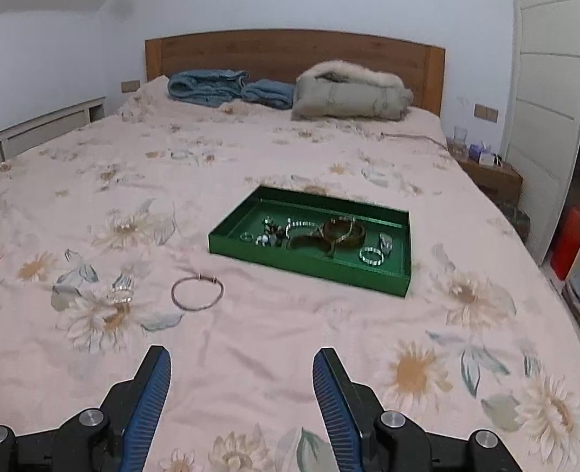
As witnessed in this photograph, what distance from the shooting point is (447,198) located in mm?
784

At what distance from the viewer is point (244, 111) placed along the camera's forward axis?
5.148ft

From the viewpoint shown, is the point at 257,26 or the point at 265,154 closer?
the point at 265,154

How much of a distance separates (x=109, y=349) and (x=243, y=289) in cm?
18.7

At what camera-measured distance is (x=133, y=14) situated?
1.767m

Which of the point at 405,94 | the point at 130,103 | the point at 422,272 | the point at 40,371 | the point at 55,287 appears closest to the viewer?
the point at 40,371

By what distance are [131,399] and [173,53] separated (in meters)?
2.280

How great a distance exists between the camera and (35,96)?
1.489 metres

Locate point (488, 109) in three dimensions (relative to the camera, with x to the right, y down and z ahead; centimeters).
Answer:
(125.1, -79.5, 170.0)

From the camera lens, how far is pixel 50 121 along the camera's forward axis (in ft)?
5.460

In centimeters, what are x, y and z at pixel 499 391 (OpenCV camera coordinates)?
(24.2, 16.2, 29.0)

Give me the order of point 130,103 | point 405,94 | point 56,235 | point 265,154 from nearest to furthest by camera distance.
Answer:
point 56,235 < point 265,154 < point 405,94 < point 130,103

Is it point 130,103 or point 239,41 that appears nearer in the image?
point 130,103

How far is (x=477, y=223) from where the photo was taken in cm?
65.9

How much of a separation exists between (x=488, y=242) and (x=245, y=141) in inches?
32.36

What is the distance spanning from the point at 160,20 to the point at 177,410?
232.7 centimetres

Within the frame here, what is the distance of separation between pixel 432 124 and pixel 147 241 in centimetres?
143.6

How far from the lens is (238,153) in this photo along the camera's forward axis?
0.976m

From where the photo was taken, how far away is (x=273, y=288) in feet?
1.420

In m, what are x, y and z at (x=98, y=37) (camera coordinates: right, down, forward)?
(-1.326, -1.519, 1.853)

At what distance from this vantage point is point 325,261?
1.479 ft

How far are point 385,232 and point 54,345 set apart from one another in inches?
21.67

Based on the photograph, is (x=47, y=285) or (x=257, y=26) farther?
(x=257, y=26)
